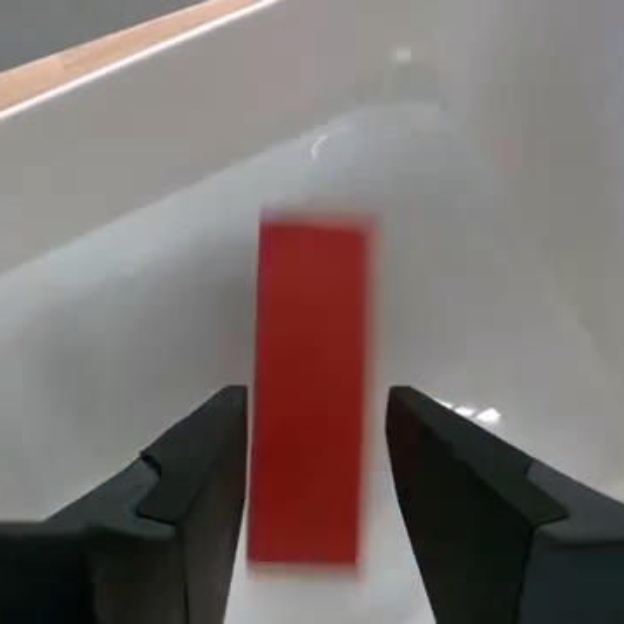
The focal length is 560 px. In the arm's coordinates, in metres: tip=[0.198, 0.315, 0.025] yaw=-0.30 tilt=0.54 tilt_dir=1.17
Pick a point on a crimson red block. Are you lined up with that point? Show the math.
Crimson red block: at (312, 390)
Where the gripper would land: (327, 415)
Error right in the picture ≈ -0.004 m
Error up in the picture ≈ 0.005 m
Picture right, in the arm's axes = (cos(yaw), sin(yaw)) = (cos(-0.30), sin(-0.30)) = (0.955, -0.296)
Picture up, in the arm's axes = (-sin(yaw), cos(yaw)) = (0.296, 0.955)
Move = error right × picture right + error up × picture up = -0.004 × (0.955, -0.296) + 0.005 × (0.296, 0.955) = (-0.002, 0.006) m
Target = tip + move = (0.198, 0.315) + (-0.002, 0.006) = (0.196, 0.321) m
Length of the move = √((-0.002)² + 0.006²) = 0.006 m
Lined up (within 0.02 m)? 0.006 < 0.02, so yes
